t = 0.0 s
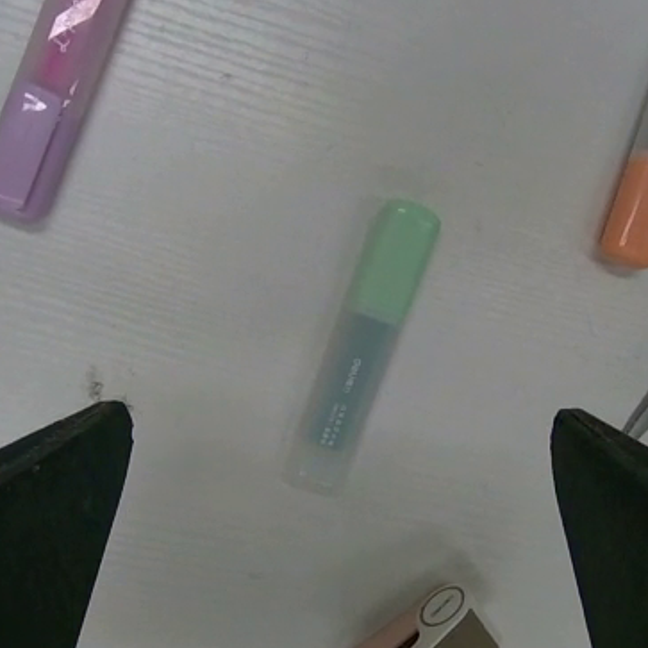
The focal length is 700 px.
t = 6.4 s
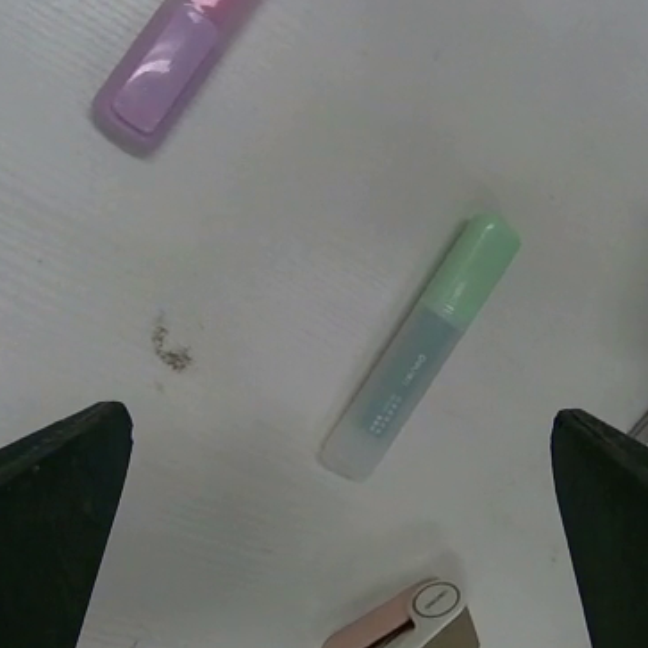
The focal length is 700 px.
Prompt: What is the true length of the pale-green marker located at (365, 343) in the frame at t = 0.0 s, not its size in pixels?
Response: 11.5 cm

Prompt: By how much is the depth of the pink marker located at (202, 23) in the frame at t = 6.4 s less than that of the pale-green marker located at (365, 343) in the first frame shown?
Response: 4.8 cm

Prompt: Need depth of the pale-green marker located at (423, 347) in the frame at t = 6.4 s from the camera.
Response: 27.3 cm

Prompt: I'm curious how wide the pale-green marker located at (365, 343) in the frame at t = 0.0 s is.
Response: 2.4 cm

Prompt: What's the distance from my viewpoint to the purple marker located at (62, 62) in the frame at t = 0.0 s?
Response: 23.0 cm

